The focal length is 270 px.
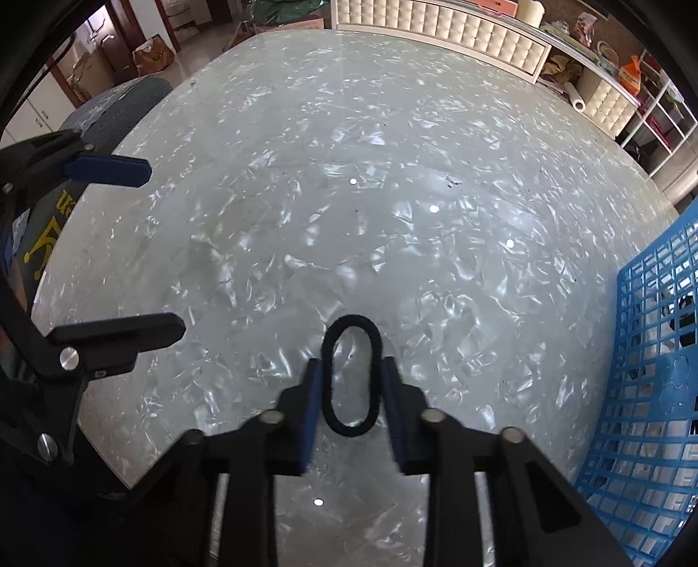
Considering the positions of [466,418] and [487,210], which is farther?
[487,210]

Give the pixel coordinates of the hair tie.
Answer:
(350, 375)

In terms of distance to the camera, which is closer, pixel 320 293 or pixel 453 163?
pixel 320 293

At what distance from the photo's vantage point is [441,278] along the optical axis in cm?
12.1

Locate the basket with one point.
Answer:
(654, 393)

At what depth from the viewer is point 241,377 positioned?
0.109 m

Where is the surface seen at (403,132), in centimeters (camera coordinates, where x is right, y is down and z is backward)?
(3.6, -10.9, -15.1)

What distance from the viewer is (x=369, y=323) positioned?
0.380 ft

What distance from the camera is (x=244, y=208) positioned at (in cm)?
13.5

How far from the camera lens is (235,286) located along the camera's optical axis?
0.122 m

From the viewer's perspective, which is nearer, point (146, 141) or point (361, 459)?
point (361, 459)

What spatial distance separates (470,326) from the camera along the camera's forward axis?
4.49 inches

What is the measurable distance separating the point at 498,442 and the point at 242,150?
20.5 centimetres

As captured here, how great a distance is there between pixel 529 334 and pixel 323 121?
182 millimetres

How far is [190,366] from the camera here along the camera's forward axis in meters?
0.110

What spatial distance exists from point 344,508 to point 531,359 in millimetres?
112

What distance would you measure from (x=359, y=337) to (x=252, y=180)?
110mm

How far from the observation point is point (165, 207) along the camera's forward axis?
140 mm

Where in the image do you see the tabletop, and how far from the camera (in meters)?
(349, 174), 0.140 meters

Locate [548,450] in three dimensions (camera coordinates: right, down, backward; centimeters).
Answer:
(10.3, 8.0, -9.1)
